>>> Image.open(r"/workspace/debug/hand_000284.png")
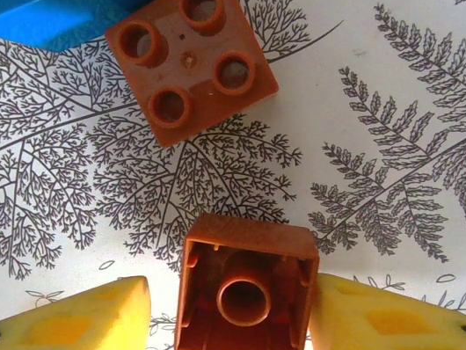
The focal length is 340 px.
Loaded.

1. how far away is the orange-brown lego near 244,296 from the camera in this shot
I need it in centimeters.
Seen from the camera, the orange-brown lego near 244,296 lies at a depth of 9.5 centimetres.
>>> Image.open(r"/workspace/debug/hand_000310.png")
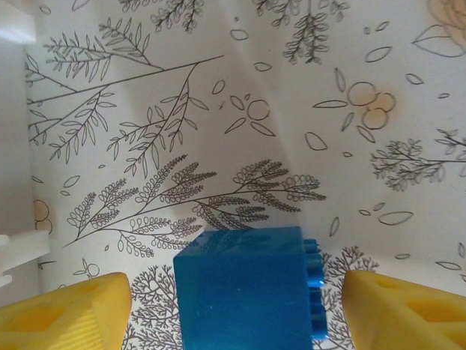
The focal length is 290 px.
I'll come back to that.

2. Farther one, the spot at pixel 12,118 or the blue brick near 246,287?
When the spot at pixel 12,118 and the blue brick near 246,287 are compared by camera distance, the farther is the spot at pixel 12,118.
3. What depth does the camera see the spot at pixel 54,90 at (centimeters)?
By my estimate, the spot at pixel 54,90 is 12.6 centimetres from the camera.
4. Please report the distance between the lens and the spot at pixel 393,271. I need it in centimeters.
Looking through the camera, the spot at pixel 393,271 is about 10.4 centimetres away.
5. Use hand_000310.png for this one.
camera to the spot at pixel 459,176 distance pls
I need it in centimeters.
From the lens, the spot at pixel 459,176 is about 9.8 centimetres away.
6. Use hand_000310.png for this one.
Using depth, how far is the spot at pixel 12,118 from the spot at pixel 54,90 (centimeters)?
The spot at pixel 12,118 and the spot at pixel 54,90 are 2.1 centimetres apart.
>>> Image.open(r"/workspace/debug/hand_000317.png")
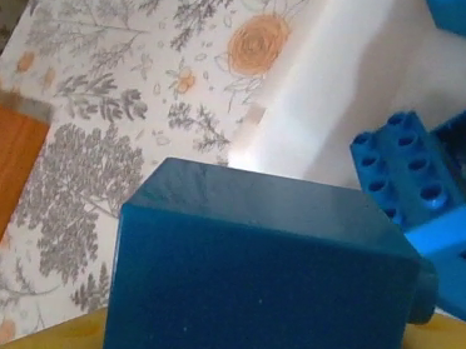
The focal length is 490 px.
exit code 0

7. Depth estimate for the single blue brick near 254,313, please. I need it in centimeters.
The camera is separated from the single blue brick near 254,313 by 6.5 centimetres.
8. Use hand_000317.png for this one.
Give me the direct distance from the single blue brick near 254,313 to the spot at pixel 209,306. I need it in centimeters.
From the single blue brick near 254,313 to the spot at pixel 209,306 it is 0.6 centimetres.
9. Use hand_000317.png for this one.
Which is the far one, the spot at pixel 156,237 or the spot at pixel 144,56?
Between the spot at pixel 156,237 and the spot at pixel 144,56, the greater distance from the camera belongs to the spot at pixel 144,56.
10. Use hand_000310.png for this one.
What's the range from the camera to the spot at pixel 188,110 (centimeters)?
The camera sees the spot at pixel 188,110 at a depth of 11.5 centimetres.
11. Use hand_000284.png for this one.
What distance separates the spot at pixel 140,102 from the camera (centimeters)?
The camera is separated from the spot at pixel 140,102 by 8.1 centimetres.
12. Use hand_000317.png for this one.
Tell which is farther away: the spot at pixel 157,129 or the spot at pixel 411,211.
Comparing the spot at pixel 157,129 with the spot at pixel 411,211, the object at greater depth is the spot at pixel 157,129.
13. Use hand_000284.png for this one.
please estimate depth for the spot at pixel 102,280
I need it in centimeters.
The camera sees the spot at pixel 102,280 at a depth of 11.2 centimetres.
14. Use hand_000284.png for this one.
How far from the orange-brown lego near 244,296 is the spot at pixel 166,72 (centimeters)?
The Euclidean distance from the spot at pixel 166,72 to the orange-brown lego near 244,296 measures 6.2 centimetres.
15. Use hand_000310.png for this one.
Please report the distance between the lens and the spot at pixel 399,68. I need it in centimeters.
The z-distance from the camera to the spot at pixel 399,68 is 10.0 centimetres.
